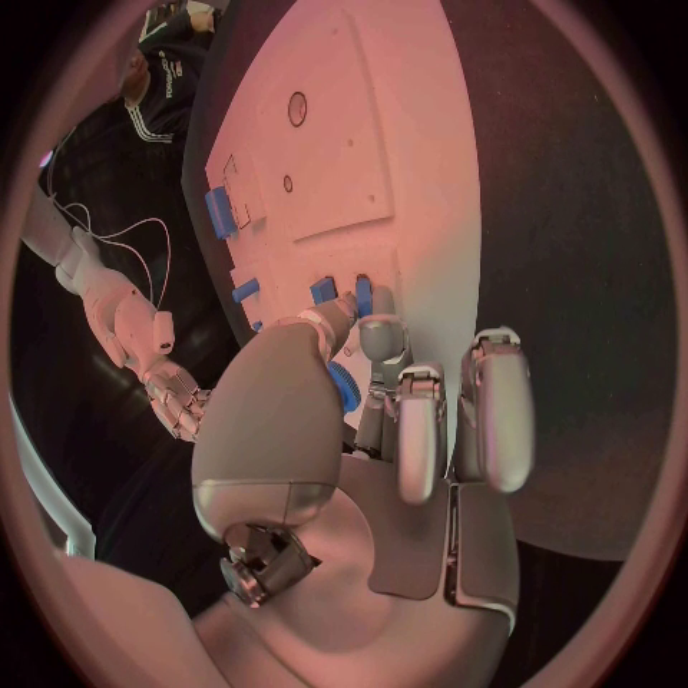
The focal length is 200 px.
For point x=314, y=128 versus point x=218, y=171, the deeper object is point x=218, y=171.
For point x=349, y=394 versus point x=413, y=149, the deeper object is point x=349, y=394.
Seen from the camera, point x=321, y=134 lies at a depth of 10 cm.
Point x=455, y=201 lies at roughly 8 cm from the camera.
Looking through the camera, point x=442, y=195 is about 9 cm away.
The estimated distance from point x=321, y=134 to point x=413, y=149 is 6 cm.
